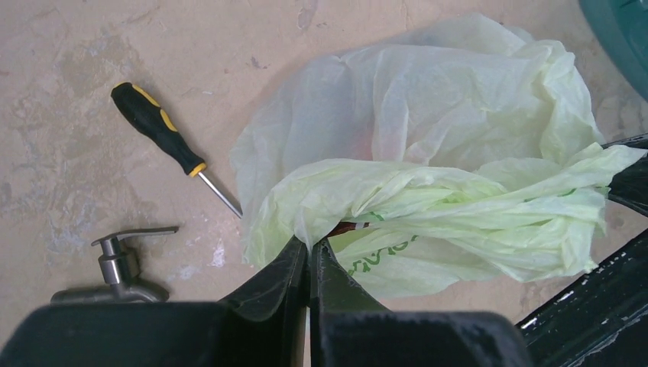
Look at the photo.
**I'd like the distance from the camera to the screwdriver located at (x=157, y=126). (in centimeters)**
28.9 centimeters.

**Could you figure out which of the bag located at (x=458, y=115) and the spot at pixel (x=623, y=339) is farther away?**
The spot at pixel (x=623, y=339).

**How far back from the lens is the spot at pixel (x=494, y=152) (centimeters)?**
20.3 centimeters.

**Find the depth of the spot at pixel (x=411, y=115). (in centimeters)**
19.2 centimeters.

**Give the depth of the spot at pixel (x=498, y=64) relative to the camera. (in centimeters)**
19.5 centimeters.

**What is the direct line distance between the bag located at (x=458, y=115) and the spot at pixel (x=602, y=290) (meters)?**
0.283 meters.

